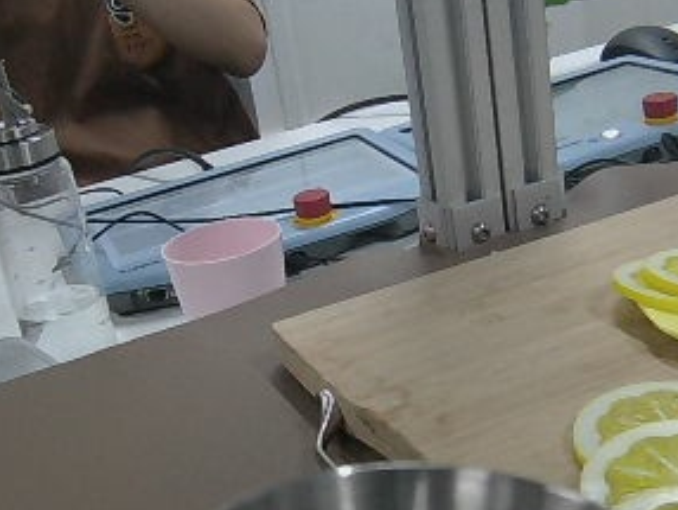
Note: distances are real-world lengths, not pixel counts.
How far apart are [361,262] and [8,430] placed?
0.18 meters

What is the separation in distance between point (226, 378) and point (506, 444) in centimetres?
15.1

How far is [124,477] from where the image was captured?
0.39 meters

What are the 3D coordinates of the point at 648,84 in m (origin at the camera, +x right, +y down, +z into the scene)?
(0.287, -0.158, 1.042)

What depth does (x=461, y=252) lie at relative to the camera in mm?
522

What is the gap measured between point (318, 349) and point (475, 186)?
14.2cm

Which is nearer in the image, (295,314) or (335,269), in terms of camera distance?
(295,314)

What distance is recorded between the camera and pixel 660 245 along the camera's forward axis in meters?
0.46

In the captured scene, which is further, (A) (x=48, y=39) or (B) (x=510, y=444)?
(A) (x=48, y=39)

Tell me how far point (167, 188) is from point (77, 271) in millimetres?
299

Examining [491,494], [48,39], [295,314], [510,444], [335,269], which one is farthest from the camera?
[48,39]

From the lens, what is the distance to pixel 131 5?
4.174ft

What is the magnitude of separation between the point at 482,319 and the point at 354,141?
0.64m

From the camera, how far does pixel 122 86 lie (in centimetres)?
144.9

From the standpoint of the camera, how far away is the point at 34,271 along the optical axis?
69.6 cm

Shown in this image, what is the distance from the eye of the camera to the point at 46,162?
0.68m

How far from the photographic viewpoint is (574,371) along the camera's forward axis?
37.5cm

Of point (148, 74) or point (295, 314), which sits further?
point (148, 74)

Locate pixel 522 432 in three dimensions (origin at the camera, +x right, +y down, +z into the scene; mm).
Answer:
(57, 56, 343)

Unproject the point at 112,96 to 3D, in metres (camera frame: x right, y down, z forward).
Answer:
(-0.295, -0.206, 1.450)

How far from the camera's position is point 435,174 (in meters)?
0.52

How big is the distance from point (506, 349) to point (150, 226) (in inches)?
21.91

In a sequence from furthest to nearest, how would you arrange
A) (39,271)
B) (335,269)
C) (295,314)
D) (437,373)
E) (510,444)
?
1. (39,271)
2. (335,269)
3. (295,314)
4. (437,373)
5. (510,444)
